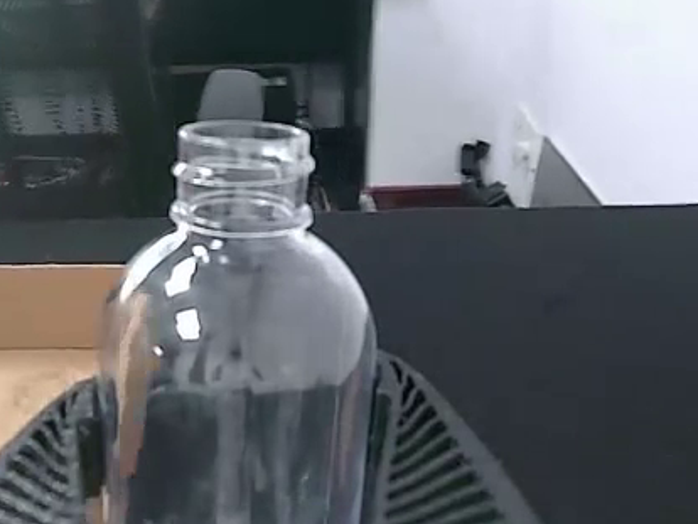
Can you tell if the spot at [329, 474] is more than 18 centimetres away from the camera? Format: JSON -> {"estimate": false}
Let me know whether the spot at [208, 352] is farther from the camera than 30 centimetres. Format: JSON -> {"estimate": false}
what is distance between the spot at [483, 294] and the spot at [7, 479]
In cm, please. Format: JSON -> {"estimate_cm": 33.6}
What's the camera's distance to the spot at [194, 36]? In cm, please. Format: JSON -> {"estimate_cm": 163.8}
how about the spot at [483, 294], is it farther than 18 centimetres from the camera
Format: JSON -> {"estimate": true}
